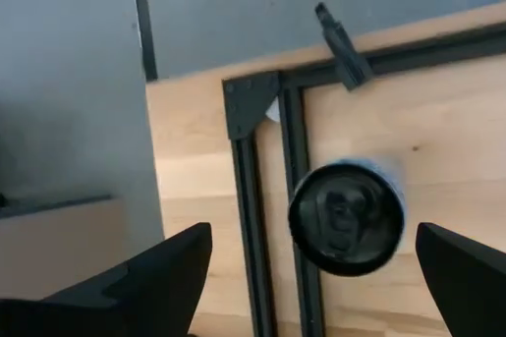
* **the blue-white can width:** 2.1 in.
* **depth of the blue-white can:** 6.0 in.
